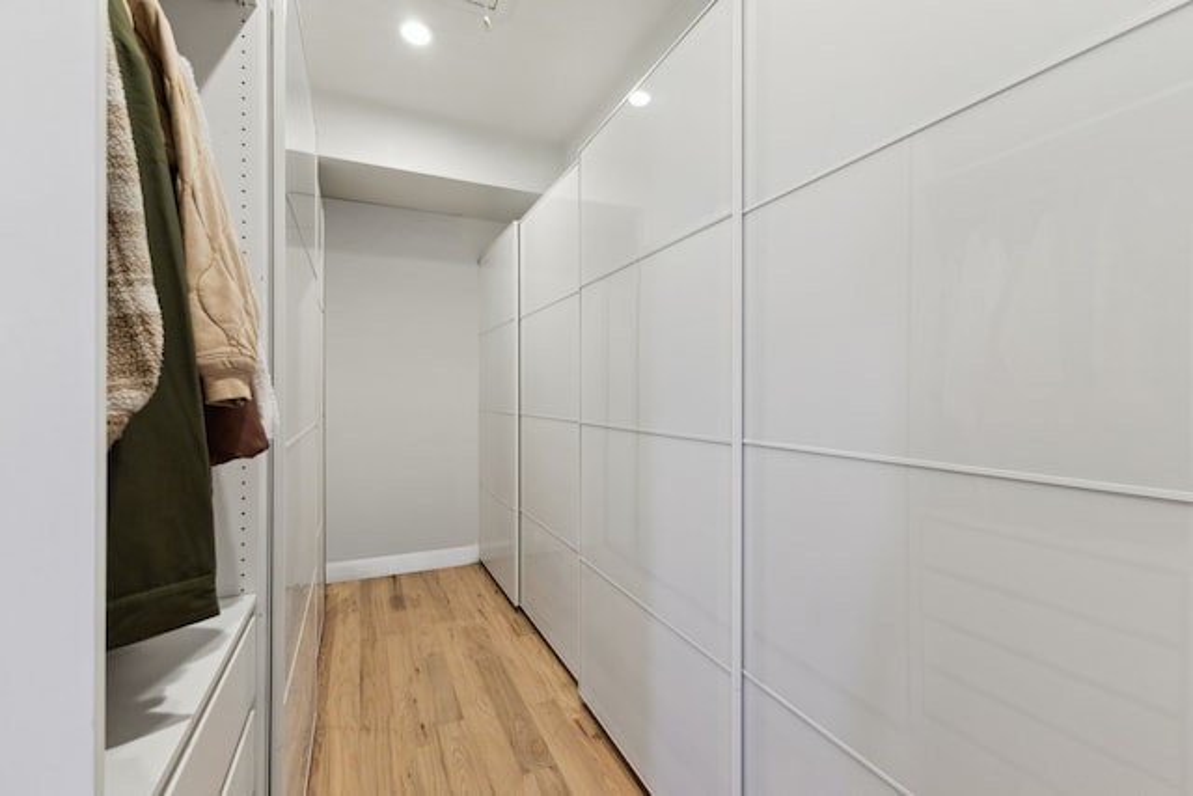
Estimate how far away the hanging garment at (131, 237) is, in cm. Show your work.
Endpoints: (109, 23), (106, 441)
Real size ≈ 36.9 cm
Size in the image = √((109 - 106)² + (441 - 23)²) = 418 px
Focal length ≈ 540 px
Distance from the camera = focal length × real size / size in the image = 540 × 36.9 / 418 = 47.7 cm
